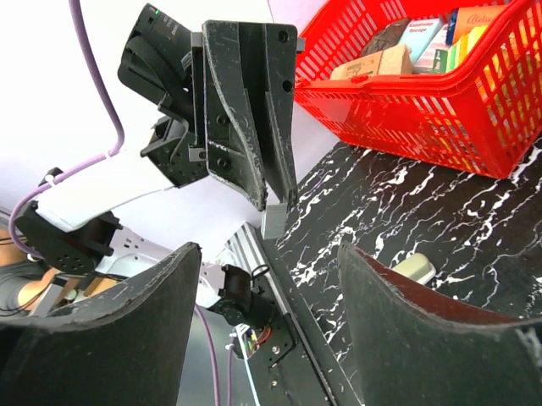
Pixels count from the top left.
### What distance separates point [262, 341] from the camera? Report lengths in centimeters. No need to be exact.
63 centimeters

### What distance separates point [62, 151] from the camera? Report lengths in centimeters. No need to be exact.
69 centimeters

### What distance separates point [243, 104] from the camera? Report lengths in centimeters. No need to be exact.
20 centimeters

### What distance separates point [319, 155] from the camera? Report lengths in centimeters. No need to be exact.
85 centimeters

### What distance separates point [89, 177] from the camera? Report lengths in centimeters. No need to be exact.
39 centimeters

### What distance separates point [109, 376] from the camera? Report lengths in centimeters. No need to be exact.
7 centimeters

